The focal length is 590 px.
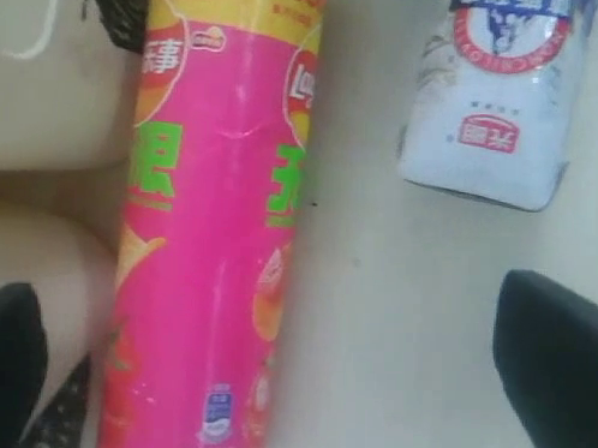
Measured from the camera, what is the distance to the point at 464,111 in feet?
0.622

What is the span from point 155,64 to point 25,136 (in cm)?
4.9

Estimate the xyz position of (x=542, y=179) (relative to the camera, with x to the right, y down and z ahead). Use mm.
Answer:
(74, -14, 185)

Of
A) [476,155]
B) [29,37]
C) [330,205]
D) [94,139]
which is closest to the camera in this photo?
[29,37]

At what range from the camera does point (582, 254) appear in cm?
22.3

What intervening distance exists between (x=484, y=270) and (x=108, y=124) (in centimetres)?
15.5

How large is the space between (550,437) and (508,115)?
11.4 cm

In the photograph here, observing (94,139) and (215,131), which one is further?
(94,139)

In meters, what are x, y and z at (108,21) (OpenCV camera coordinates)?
(-0.065, -0.069, 0.198)

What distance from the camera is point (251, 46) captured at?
7.69 inches

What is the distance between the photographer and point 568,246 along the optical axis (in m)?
0.224

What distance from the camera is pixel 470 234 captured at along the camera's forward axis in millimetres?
235

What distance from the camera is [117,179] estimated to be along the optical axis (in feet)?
0.923

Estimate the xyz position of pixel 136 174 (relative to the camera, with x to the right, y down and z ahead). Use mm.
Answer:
(-58, -18, 207)

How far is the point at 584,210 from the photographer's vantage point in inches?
8.78

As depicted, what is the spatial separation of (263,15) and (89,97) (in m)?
0.067

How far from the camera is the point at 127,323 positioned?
20.4cm

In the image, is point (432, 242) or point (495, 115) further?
point (432, 242)

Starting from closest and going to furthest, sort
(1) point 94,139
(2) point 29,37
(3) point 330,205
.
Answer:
(2) point 29,37 < (1) point 94,139 < (3) point 330,205

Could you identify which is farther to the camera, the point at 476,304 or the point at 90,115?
the point at 476,304

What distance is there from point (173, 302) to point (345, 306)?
81mm

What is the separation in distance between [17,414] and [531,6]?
0.175 metres

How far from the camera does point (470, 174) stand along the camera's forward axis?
0.628ft
